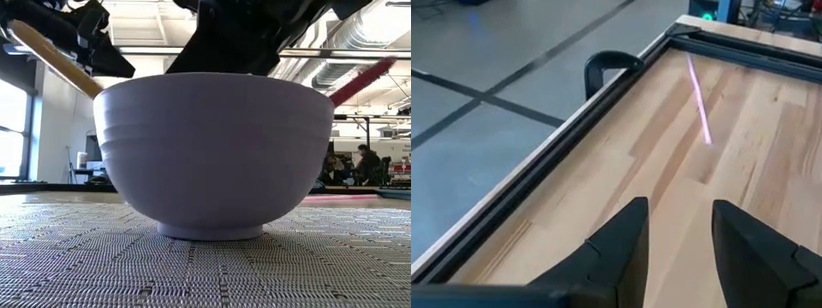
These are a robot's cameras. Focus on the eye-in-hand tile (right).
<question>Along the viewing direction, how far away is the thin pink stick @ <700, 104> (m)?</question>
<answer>0.564</answer>
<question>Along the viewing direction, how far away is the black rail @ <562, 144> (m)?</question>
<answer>0.475</answer>
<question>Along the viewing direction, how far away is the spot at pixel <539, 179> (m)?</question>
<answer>0.441</answer>
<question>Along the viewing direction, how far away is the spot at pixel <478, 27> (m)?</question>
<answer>2.948</answer>
